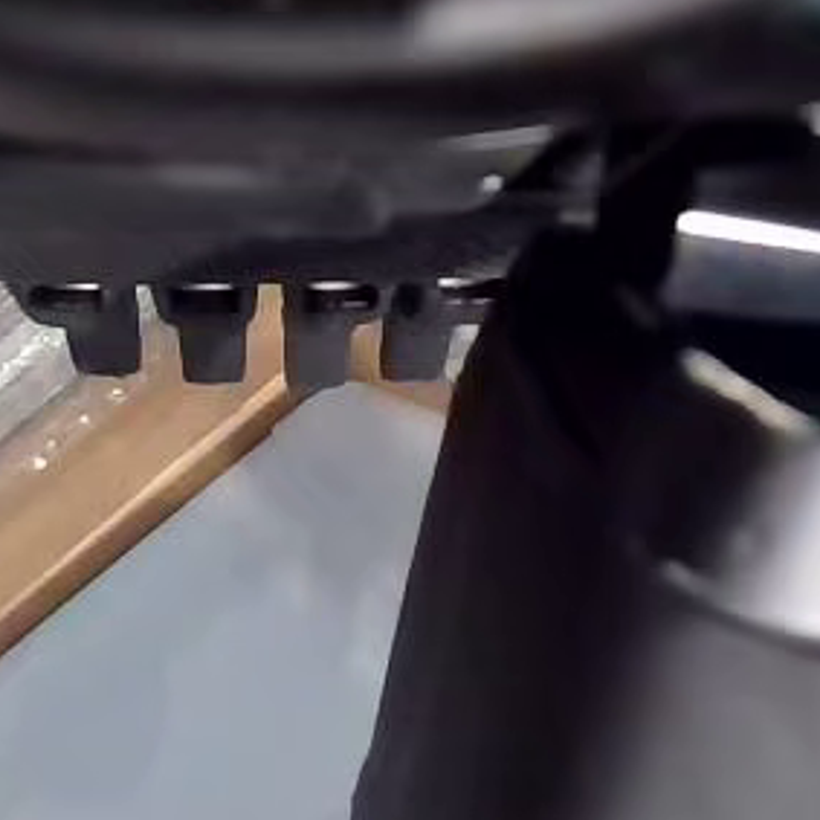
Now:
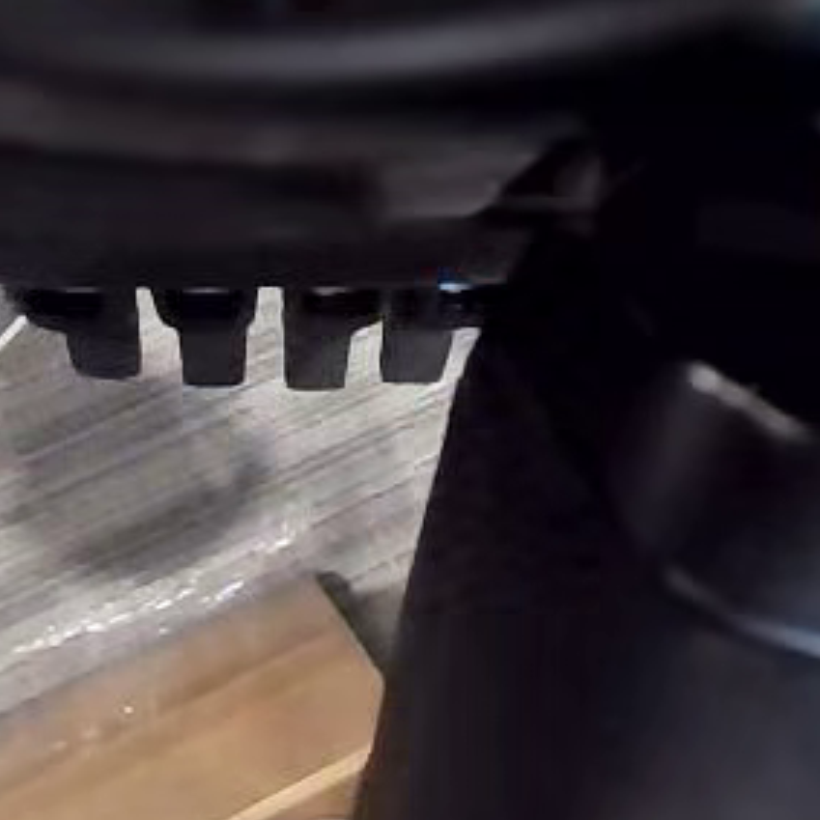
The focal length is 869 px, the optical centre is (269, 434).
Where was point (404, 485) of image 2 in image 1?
hidden
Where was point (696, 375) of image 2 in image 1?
on the gripper
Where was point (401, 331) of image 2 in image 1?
on the gripper
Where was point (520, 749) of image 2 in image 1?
on the gripper
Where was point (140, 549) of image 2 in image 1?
hidden
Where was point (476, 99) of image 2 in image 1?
on the gripper
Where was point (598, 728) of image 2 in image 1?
on the gripper
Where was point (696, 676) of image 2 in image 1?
on the gripper
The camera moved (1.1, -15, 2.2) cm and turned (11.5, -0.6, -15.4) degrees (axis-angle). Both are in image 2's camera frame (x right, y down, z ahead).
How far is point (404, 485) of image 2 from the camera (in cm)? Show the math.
In image 1: hidden, so can't triangulate
Depth ≈ 77.9 cm
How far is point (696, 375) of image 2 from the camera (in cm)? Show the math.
In image 1: it moves with the camera, so can't triangulate
Depth ≈ 4.1 cm
